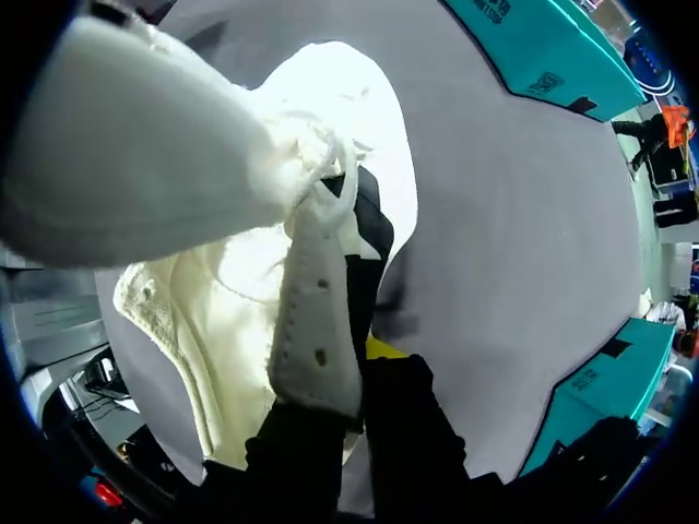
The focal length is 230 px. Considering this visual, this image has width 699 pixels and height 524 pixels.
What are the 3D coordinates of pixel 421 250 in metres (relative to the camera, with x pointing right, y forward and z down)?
(0.053, 0.180, 0.000)

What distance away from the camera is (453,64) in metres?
0.181

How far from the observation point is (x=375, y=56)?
0.181m

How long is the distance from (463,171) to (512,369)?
208 millimetres

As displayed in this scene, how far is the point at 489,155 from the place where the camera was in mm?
181

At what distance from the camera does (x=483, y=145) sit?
0.592 feet

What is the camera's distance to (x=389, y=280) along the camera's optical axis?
0.180 metres

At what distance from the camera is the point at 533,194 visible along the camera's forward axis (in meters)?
0.180

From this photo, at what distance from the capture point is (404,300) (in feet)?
0.589

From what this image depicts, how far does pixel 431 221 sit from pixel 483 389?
180 millimetres

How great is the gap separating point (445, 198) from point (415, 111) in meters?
0.086

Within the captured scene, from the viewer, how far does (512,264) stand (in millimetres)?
180

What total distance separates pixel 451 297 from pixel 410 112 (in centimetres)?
16.8

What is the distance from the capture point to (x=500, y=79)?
181 millimetres

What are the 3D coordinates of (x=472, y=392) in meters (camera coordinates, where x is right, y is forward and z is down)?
(0.119, 0.178, 0.142)

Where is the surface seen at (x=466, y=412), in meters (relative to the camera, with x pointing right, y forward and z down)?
(0.119, 0.178, 0.169)

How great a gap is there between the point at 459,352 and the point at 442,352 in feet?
0.056

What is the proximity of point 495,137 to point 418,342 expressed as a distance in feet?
0.690
